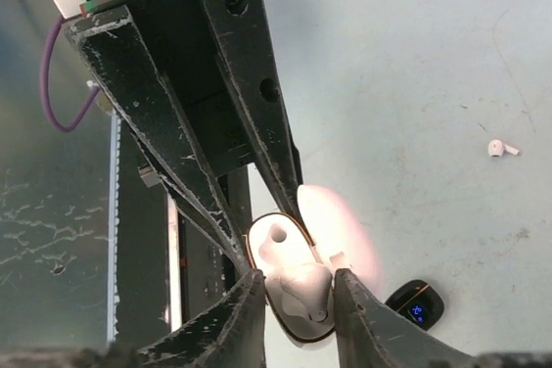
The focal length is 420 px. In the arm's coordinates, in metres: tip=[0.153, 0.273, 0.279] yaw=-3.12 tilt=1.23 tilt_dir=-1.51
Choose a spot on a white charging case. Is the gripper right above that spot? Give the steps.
White charging case: at (298, 254)
Spot straight below the gripper: (338, 340)
Gap right in the picture ≈ -0.001 m
Gap up in the picture ≈ 0.010 m
Picture right, in the arm's axes = (cos(yaw), sin(yaw)) = (cos(-3.12), sin(-3.12)) = (-1.000, -0.022)
Picture up, in the arm's axes = (-sin(yaw), cos(yaw)) = (0.022, -1.000)
Move = gap right * picture right + gap up * picture up = -0.001 * (-1.000, -0.022) + 0.010 * (0.022, -1.000) = (0.001, -0.010) m
Goal = tip + move = (0.153, 0.273) + (0.001, -0.010) = (0.154, 0.263) m
Distance to move = sqrt(0.001^2 + (-0.010)^2) = 0.010 m
Lined up (within 0.02 m)? 0.010 < 0.02, so yes
